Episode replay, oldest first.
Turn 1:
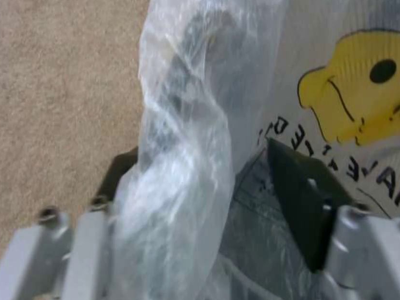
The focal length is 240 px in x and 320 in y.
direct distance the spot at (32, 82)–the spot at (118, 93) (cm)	12.9
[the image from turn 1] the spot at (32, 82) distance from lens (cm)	34.1
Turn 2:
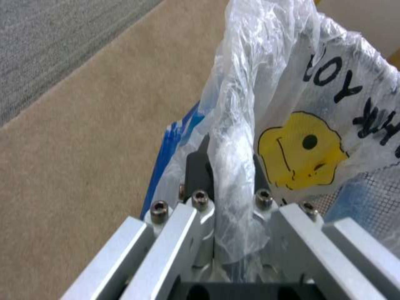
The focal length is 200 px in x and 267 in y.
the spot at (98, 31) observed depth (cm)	64.1
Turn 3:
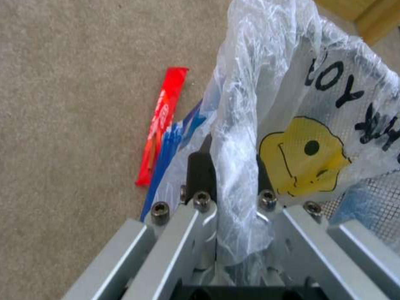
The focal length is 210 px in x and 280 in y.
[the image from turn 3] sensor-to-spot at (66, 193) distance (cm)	33.8
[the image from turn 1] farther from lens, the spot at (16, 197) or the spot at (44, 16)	spot at (44, 16)
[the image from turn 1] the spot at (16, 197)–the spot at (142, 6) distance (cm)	28.3
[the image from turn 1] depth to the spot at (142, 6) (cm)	39.0
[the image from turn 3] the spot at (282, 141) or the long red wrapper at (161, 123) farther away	long red wrapper at (161, 123)
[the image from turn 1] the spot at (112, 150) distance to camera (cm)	32.5
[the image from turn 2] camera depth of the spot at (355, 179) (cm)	20.6
